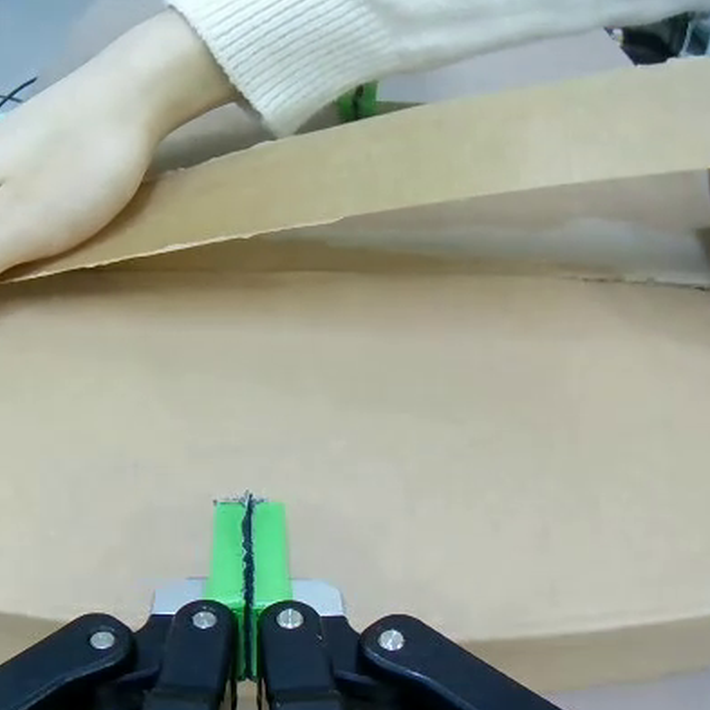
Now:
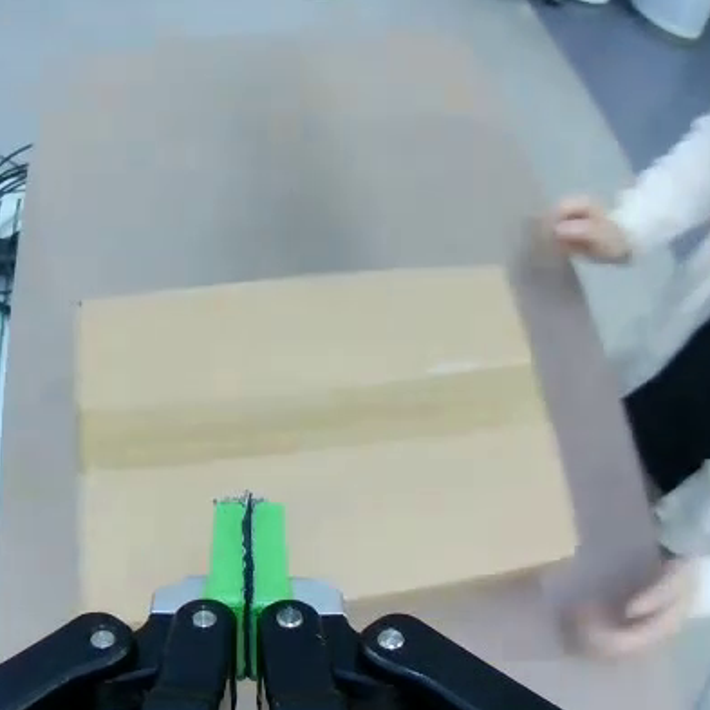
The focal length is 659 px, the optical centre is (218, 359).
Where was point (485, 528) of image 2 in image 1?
[679, 509]
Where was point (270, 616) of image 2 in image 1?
on the gripper
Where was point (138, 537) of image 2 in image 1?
out of view
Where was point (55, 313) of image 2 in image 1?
hidden
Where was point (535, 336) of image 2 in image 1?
hidden
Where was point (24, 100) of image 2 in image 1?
hidden
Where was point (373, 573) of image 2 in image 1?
[423, 579]
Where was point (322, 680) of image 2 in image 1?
on the gripper
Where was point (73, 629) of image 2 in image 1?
on the gripper
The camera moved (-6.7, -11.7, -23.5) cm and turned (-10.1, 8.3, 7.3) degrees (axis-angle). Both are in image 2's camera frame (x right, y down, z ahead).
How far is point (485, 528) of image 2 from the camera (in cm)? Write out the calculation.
In image 1: (679, 509)
Lens distortion: too large to triangulate
Depth ≈ 41.7 cm
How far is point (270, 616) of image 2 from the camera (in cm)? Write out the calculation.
In image 1: it moves with the camera, so can't triangulate
Depth ≈ 10.4 cm
